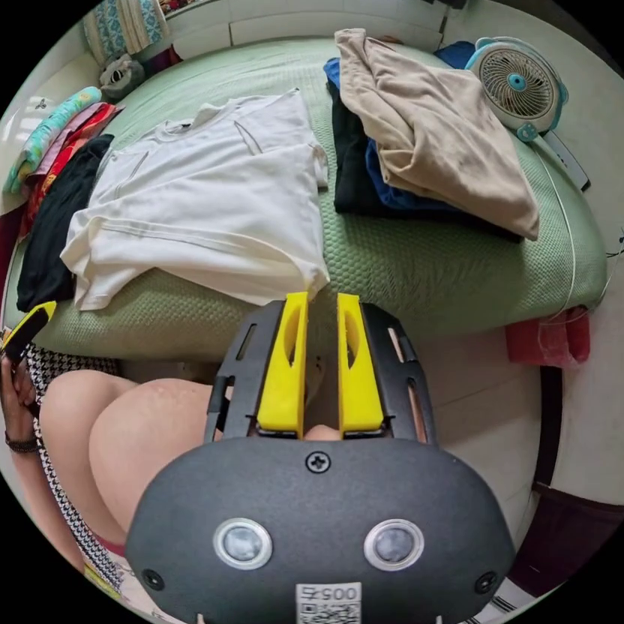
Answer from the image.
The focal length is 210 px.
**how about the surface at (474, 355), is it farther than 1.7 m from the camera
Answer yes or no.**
No

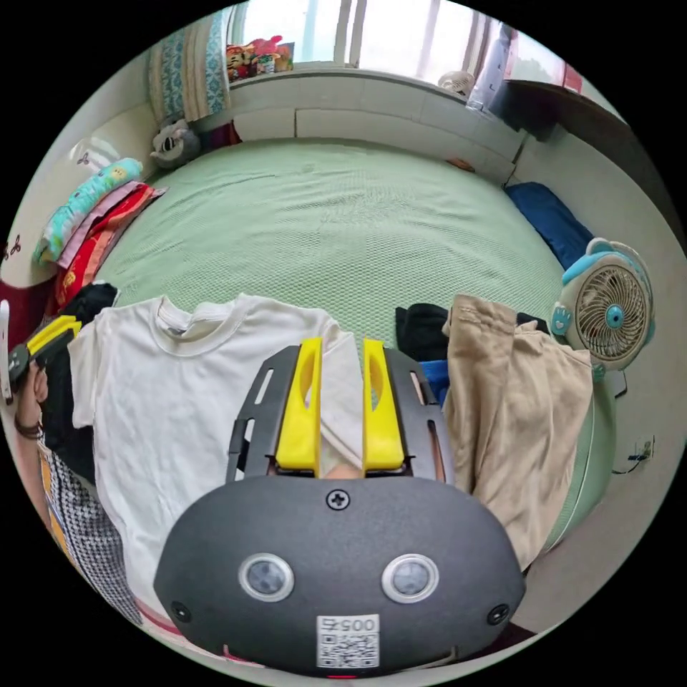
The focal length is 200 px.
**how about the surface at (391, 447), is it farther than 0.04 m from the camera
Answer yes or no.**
Yes

